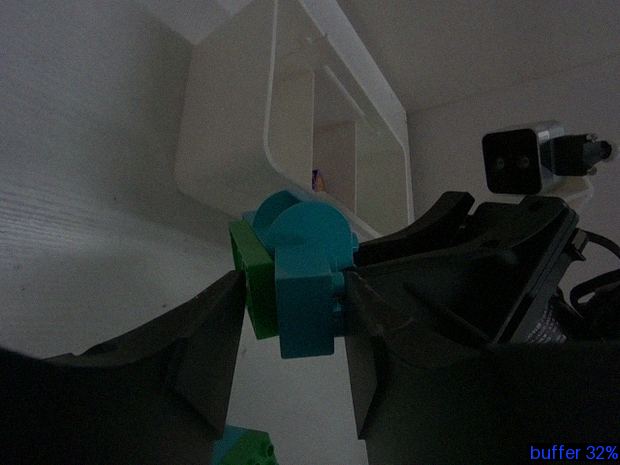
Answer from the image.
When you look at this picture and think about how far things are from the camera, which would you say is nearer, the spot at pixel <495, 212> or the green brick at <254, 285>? green brick at <254, 285>
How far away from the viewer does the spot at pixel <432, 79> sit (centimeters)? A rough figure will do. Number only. 80
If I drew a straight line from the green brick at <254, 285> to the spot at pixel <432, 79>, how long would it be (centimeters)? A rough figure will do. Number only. 80
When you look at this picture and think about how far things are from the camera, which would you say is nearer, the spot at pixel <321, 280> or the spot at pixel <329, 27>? spot at pixel <321, 280>
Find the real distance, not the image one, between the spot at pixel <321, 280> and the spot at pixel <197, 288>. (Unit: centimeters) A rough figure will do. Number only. 17
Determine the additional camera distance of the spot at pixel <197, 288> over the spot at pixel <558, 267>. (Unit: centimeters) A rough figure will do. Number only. 8
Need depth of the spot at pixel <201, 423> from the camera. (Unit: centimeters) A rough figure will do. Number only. 9
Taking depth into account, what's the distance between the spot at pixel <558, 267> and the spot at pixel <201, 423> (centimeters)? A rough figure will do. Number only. 19
